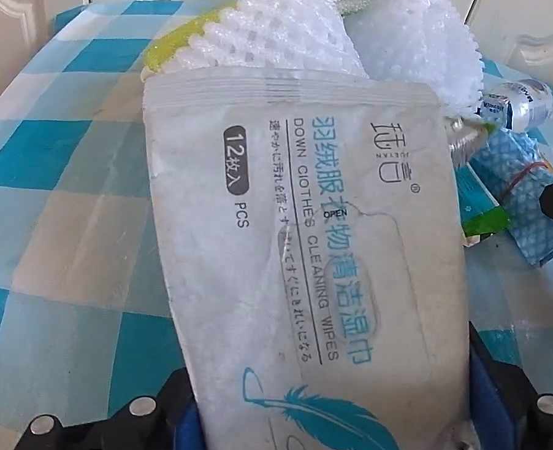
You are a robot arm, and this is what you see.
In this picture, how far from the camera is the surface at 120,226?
0.159 meters.
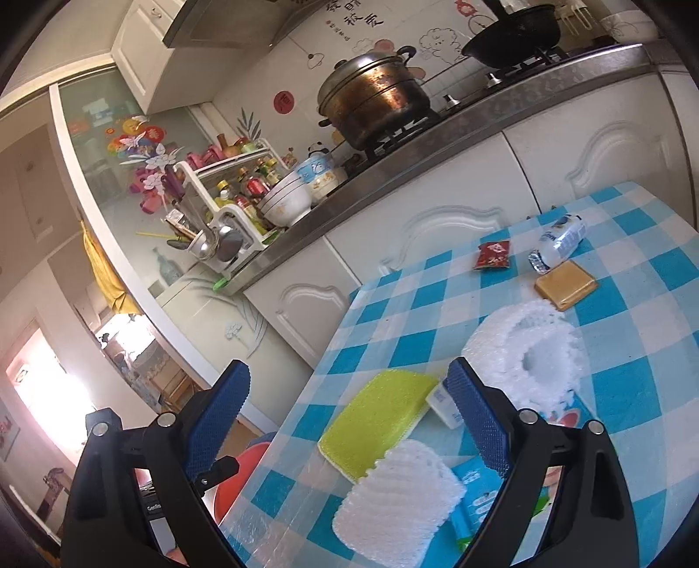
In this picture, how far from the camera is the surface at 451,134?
0.341 meters.
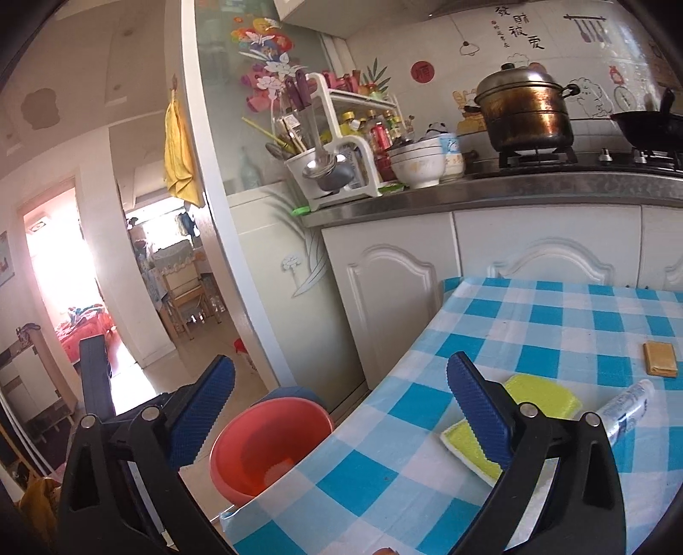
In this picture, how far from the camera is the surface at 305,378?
0.875 meters.
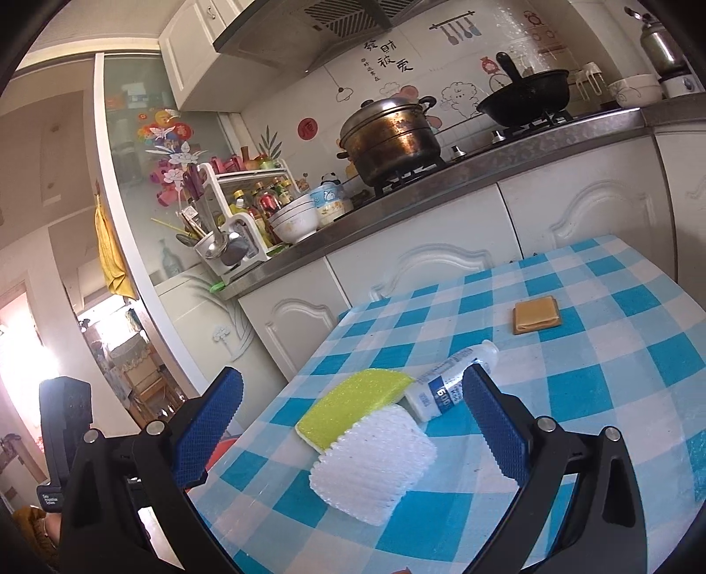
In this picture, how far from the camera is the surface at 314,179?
1.137 meters.
